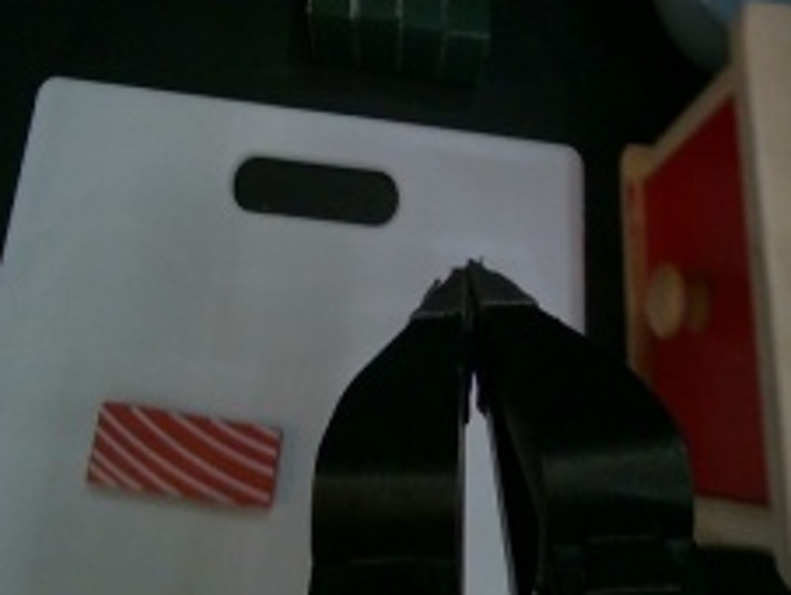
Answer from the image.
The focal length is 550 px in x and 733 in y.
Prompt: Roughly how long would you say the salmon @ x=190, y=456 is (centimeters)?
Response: Best guess, 7.2 cm.

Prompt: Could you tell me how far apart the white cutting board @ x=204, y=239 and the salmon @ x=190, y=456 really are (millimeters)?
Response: It's about 71 mm.

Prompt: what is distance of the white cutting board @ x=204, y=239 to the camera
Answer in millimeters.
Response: I'd say 248 mm.

